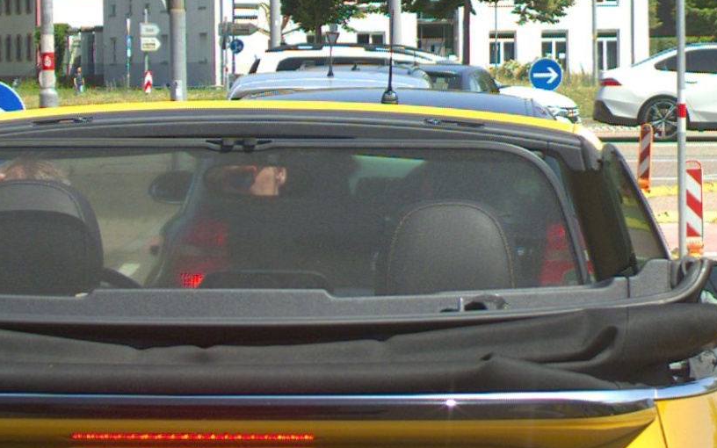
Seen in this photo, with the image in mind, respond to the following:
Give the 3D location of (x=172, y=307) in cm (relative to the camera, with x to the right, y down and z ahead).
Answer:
(-28, 13, 464)

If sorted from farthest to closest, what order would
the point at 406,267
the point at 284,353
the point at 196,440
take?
the point at 406,267 → the point at 284,353 → the point at 196,440

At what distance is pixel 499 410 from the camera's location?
3.64 metres

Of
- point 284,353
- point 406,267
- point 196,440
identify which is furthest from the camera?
point 406,267

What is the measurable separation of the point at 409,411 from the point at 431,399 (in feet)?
0.11

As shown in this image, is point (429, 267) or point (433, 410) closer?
point (433, 410)

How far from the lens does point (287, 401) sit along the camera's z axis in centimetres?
369

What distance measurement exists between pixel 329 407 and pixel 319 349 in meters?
0.17

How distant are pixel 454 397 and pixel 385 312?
36.7 inches

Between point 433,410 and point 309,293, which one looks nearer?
point 433,410

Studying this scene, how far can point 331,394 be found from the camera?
145 inches

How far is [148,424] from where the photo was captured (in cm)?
361

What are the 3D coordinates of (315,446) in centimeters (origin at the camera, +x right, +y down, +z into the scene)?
(-5, 26, 359)

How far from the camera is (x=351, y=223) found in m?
4.66

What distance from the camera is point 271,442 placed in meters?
3.57

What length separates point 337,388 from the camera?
3706mm

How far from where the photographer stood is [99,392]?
3753 mm

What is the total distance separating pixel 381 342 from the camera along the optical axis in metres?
3.83

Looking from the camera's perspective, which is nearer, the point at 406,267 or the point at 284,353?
the point at 284,353

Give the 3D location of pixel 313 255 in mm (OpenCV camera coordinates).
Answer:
(-69, 47, 4618)

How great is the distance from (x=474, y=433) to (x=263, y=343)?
305 millimetres

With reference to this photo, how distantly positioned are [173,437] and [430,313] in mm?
1087

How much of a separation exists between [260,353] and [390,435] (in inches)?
10.2
